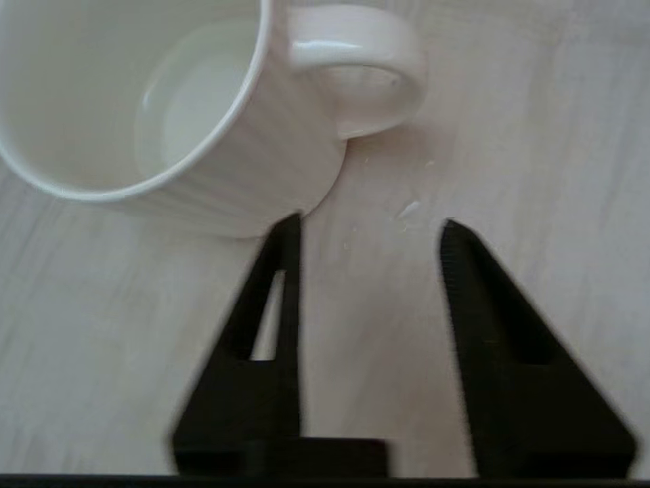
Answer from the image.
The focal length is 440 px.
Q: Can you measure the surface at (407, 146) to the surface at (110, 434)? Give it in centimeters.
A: about 19.6 cm
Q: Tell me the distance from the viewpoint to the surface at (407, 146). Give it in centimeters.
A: about 18.6 cm
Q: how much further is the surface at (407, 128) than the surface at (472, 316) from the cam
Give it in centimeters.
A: about 9.8 cm
